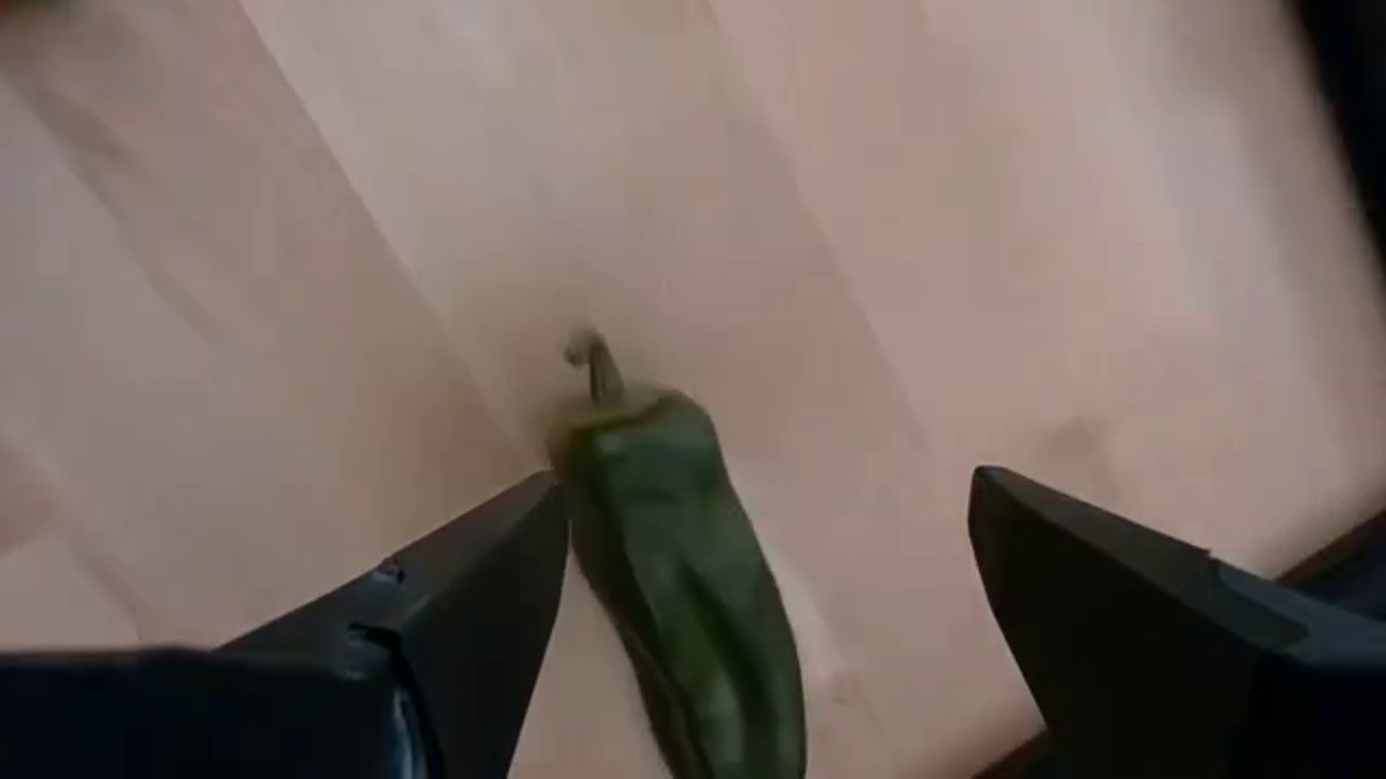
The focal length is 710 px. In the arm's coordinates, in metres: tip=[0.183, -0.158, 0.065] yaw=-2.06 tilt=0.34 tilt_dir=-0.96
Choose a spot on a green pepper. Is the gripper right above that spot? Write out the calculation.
Green pepper: pixel (683, 574)
Where the gripper would land: (708, 464)
Offset right in the image ≈ -0.005 m
Offset up in the image ≈ -0.024 m
Image right, in the arm's axes = (cos(yaw), sin(yaw)) = (cos(-2.06), sin(-2.06)) = (-0.470, -0.883)
Image up, in the arm's axes = (-sin(yaw), cos(yaw)) = (0.883, -0.470)
Move = offset right · image right + offset up · image up = -0.005 · (-0.470, -0.883) + (-0.024) · (0.883, -0.470) = (-0.019, 0.016) m
Target = tip + move = (0.183, -0.158) + (-0.019, 0.016) = (0.164, -0.142) m
Length of the move = √((-0.019)² + 0.016²) = 0.025 m
Lined up (within 0.02 m)? 0.025 ≥ 0.02, so no
